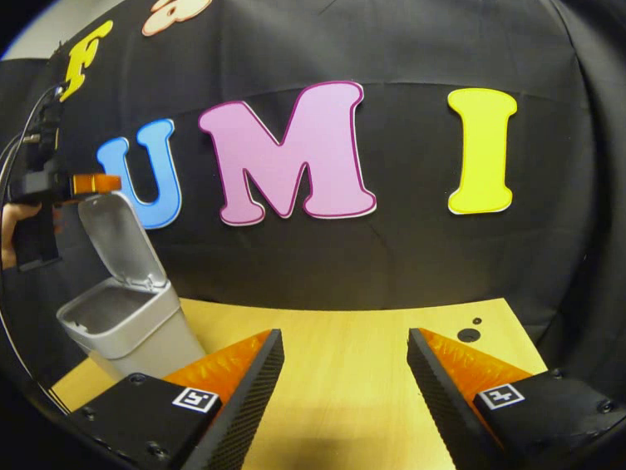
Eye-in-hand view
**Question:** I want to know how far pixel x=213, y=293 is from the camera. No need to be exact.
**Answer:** Around 74 cm.

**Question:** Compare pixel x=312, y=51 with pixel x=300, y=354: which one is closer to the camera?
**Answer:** Pixel x=312, y=51.

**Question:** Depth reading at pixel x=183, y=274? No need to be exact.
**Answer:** Around 71 cm.

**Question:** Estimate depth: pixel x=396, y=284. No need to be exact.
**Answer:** Around 61 cm.

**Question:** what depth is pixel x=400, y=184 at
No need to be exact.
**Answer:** Around 49 cm.

